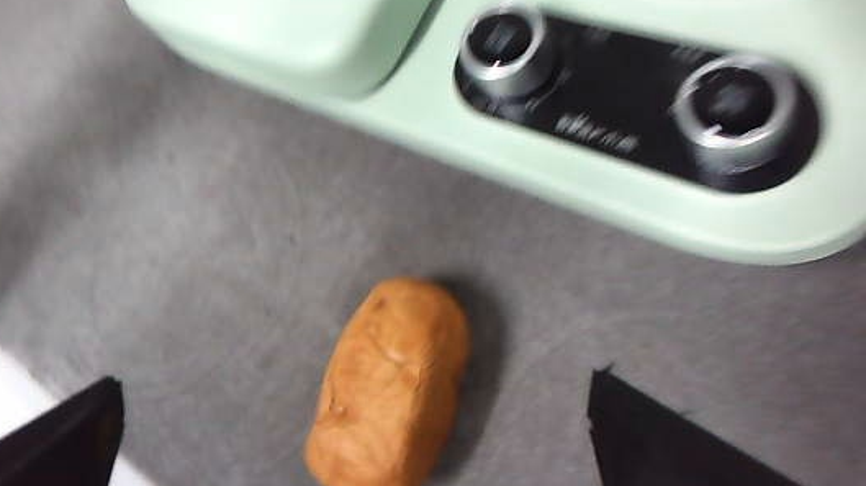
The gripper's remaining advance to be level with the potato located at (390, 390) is 5.4in.
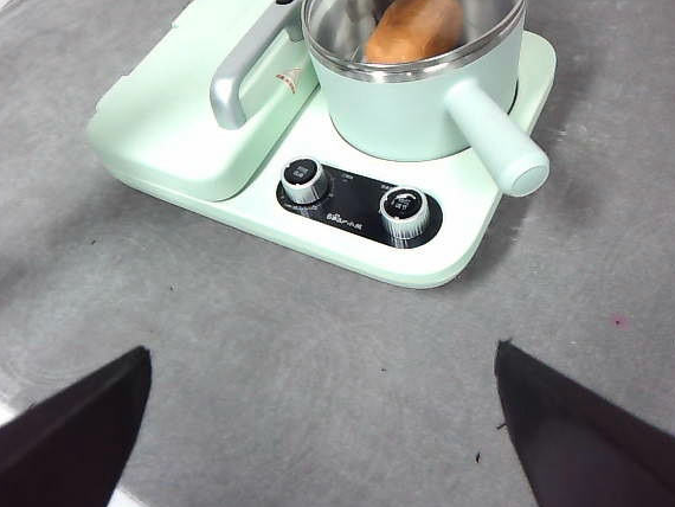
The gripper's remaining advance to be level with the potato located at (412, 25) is 11.5in.
